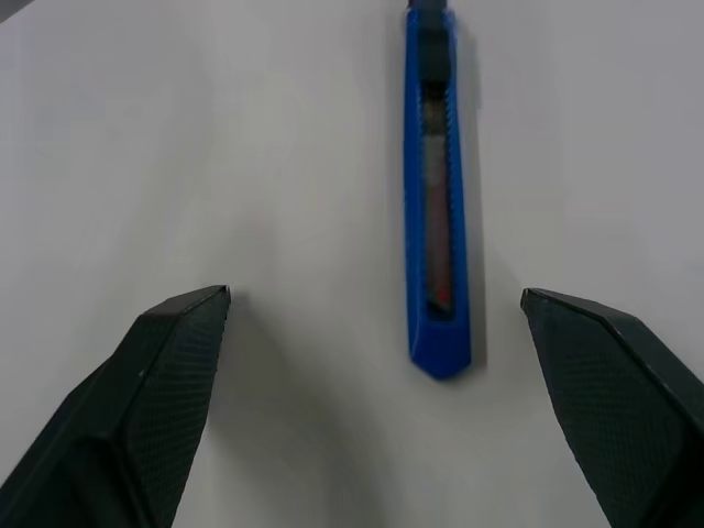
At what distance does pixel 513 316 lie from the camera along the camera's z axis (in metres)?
0.105

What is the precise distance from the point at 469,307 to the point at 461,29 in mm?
83

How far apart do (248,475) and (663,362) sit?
83 mm

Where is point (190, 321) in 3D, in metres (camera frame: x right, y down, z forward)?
(-0.029, 0.010, 0.078)

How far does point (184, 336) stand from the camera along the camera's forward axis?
0.075 m

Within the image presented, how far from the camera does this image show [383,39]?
0.125 meters

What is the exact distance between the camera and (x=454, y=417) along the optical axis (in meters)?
0.100

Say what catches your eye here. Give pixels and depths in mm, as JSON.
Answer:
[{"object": "blue cutter", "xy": [438, 219], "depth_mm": 106}]

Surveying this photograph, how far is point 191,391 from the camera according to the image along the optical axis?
0.256 feet

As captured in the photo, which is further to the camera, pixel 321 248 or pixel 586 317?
pixel 321 248

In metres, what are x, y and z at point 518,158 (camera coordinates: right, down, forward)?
(0.045, -0.029, 0.118)

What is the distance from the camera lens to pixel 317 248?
0.112 m

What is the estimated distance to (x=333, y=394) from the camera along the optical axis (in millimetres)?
102

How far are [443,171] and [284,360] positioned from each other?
61 millimetres

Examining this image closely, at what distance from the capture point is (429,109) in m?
0.112

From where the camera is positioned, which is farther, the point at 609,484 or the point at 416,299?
the point at 416,299

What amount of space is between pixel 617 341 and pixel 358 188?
0.071 m
